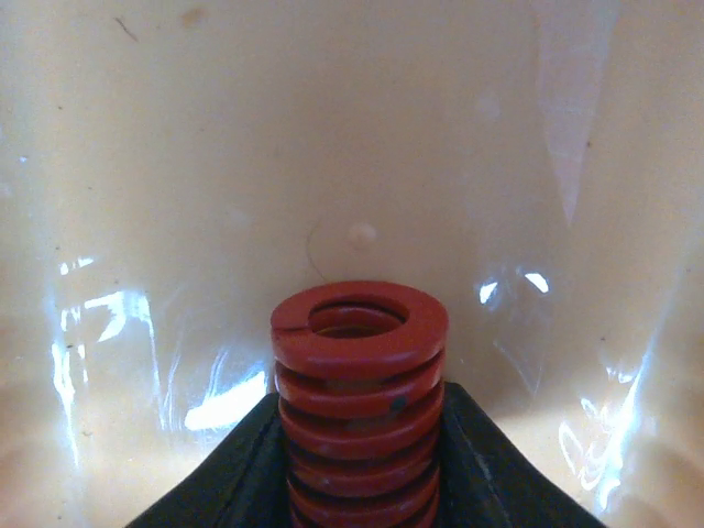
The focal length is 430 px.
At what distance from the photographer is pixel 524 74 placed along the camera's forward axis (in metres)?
0.076

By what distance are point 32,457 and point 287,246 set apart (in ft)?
0.260

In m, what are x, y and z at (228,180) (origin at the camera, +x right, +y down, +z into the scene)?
(-0.023, -0.015, 0.081)

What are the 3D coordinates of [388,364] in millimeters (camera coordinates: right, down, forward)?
(6, 16, 68)

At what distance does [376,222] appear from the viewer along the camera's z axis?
0.084 meters

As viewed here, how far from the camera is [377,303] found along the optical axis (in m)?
0.085

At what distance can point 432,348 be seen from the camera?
72mm

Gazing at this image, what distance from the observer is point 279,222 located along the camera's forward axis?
0.274 feet

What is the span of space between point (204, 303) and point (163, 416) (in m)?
0.031

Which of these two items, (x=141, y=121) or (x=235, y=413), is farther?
(x=235, y=413)

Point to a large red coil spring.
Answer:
[360, 407]

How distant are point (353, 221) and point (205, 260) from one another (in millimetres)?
31

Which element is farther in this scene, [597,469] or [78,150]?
[597,469]

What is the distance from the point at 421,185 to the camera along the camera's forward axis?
0.082 m

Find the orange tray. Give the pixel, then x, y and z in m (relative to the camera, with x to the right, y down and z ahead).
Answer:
(352, 143), at (0.001, -0.022, 0.079)

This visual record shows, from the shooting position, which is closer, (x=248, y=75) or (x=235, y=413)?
(x=248, y=75)

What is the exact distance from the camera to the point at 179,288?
88mm

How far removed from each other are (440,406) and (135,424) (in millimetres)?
70

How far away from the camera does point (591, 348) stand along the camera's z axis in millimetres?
92
